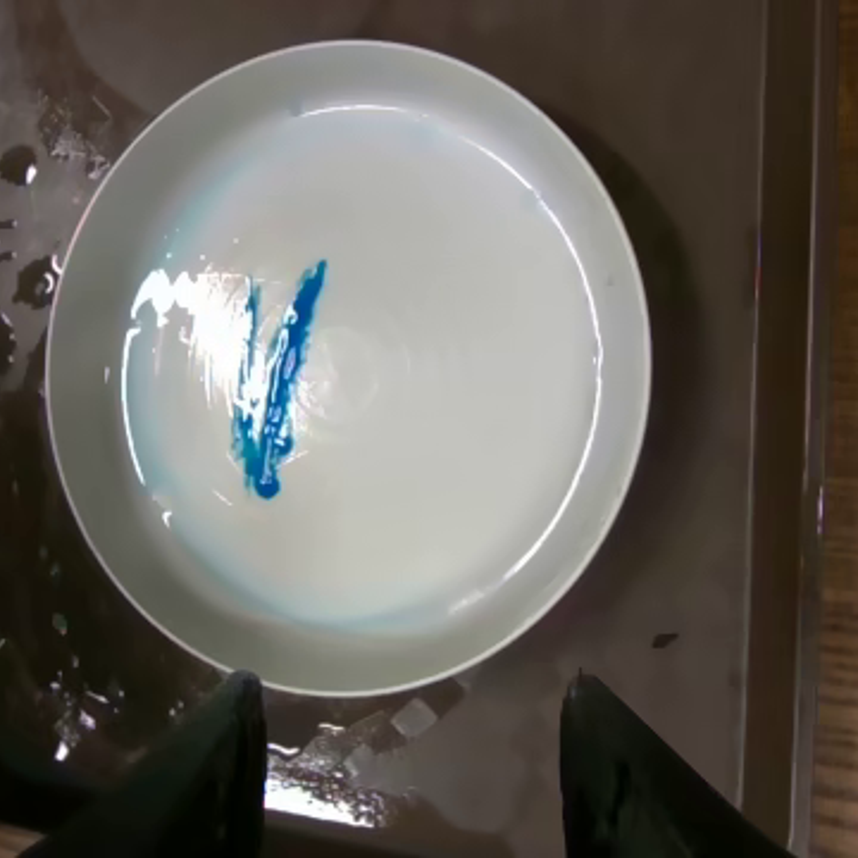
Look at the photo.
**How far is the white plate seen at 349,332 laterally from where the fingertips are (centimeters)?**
left: 2.0

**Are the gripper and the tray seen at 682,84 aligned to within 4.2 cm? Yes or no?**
No

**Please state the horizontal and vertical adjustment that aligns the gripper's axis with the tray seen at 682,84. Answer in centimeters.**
right: 7.3; up: 6.9

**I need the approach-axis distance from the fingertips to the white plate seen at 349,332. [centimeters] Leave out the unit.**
15.5

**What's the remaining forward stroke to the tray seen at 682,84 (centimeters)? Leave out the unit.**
15.7

